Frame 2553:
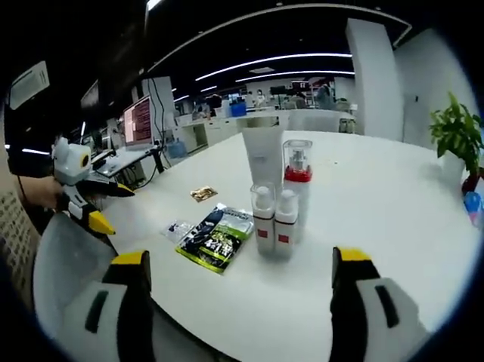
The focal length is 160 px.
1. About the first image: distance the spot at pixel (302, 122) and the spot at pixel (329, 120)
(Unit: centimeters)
22.6
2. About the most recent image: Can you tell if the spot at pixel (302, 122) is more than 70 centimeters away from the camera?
yes
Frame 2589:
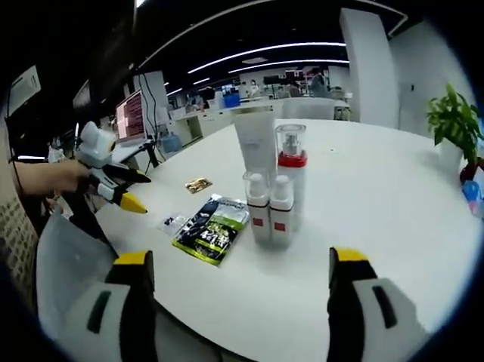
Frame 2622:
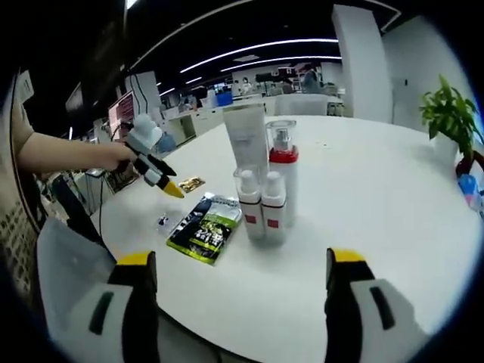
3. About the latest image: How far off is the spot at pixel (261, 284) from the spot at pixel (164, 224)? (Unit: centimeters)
24.3
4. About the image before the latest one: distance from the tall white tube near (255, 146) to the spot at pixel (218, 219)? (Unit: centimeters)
16.4
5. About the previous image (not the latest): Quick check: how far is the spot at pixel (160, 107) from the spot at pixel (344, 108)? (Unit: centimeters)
407.3
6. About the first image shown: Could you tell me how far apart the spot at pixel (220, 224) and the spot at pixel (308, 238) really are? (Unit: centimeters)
17.7
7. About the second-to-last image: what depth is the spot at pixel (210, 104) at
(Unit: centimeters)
286.0
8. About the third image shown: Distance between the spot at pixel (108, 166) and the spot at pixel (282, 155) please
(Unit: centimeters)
34.2
